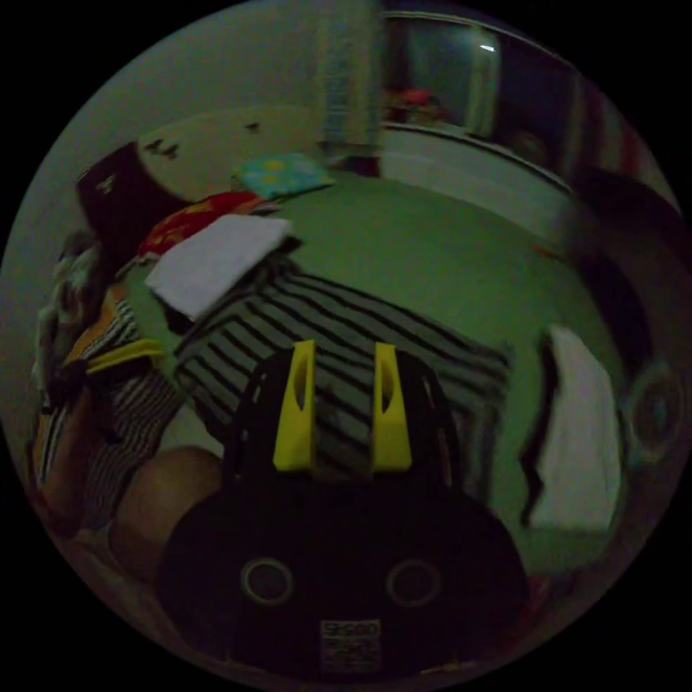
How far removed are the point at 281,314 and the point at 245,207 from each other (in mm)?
711

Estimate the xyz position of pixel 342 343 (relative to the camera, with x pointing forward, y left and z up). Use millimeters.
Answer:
(362, 10, 13)

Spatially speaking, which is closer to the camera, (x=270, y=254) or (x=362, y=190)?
(x=270, y=254)

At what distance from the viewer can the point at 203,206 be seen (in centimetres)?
62.2

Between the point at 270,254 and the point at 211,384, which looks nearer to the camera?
the point at 211,384

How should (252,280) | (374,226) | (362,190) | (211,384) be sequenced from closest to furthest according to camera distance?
(211,384) → (252,280) → (374,226) → (362,190)

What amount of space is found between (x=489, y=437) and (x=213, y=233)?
2.751ft

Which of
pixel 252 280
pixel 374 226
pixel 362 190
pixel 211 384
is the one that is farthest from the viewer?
pixel 362 190

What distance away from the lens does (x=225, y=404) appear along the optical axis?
0.308 meters

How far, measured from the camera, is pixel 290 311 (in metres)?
0.404

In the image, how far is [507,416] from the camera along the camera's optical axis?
290 millimetres

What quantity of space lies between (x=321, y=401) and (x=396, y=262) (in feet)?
1.410

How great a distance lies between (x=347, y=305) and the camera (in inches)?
16.35

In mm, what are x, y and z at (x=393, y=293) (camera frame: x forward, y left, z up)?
(453, -106, 134)

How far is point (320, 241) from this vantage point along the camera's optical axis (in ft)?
1.943

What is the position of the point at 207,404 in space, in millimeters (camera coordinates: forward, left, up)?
(315, 260, -98)

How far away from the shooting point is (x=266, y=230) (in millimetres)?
500

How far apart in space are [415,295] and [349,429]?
0.332 metres

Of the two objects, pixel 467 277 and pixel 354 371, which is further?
pixel 467 277

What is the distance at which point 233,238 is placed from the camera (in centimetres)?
47.5

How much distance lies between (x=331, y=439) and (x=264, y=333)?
0.233 m

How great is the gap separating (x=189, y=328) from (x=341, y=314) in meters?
0.352

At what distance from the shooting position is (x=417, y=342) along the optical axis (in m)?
0.366
